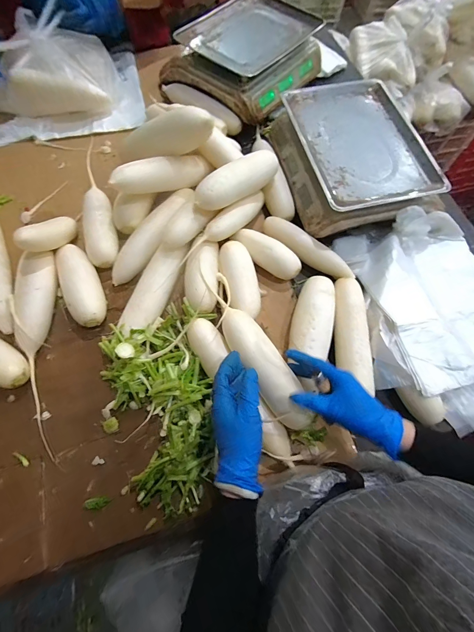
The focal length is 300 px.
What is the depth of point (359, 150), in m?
0.599
